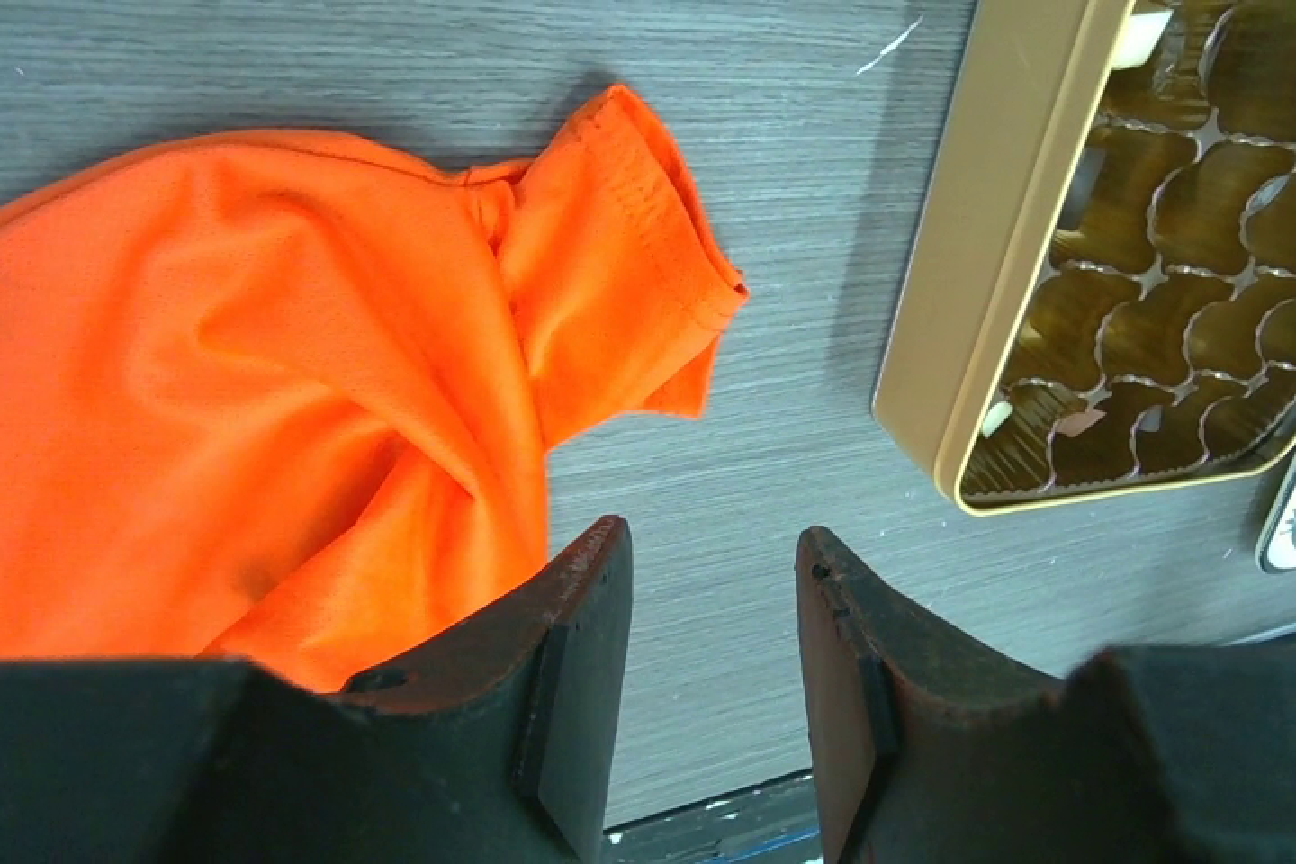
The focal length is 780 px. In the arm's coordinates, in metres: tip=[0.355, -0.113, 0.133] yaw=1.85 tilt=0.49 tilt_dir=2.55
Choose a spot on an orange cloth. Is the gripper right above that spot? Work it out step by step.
Orange cloth: at (296, 328)
Going straight down, the gripper lands at: (591, 336)
Offset right in the picture ~ -0.073 m
Offset up in the picture ~ 0.017 m
Picture right, in the arm's axes = (cos(yaw), sin(yaw)) = (cos(1.85), sin(1.85)) = (-0.276, 0.961)
Picture up, in the arm's axes = (-sin(yaw), cos(yaw)) = (-0.961, -0.276)
Move = offset right * picture right + offset up * picture up = -0.073 * (-0.276, 0.961) + 0.017 * (-0.961, -0.276) = (0.004, -0.075) m
New position = tip + move = (0.355, -0.113) + (0.004, -0.075) = (0.359, -0.188) m
Distance to move = sqrt(0.004**2 + (-0.075)**2) = 0.075 m
Lined up (within 0.02 m)? 0.075 >= 0.02, so no
